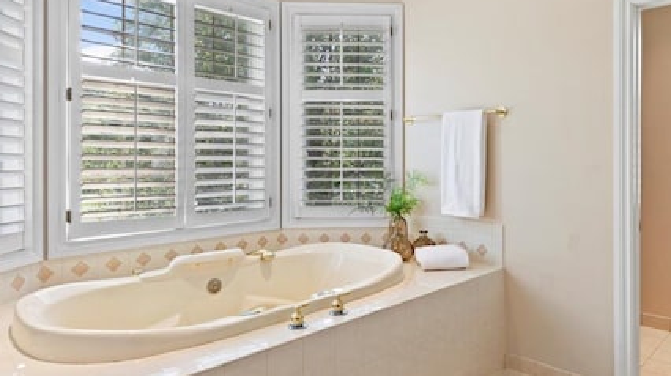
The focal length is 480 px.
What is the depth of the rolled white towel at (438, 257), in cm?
269.5
